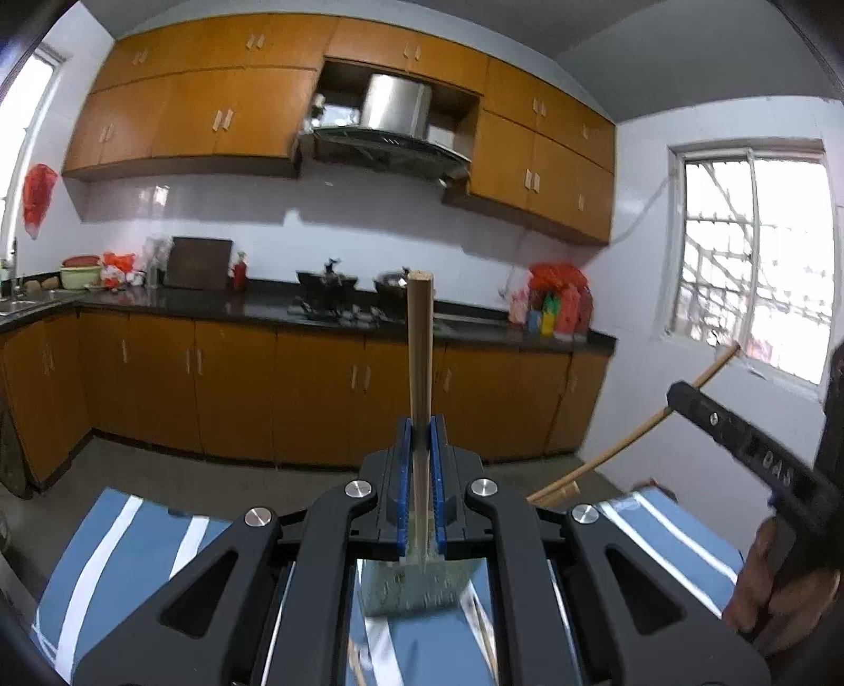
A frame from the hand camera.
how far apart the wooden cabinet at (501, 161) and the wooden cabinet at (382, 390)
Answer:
I'd say 54 in.
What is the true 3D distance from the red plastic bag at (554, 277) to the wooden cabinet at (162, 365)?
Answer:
It's about 91 in.
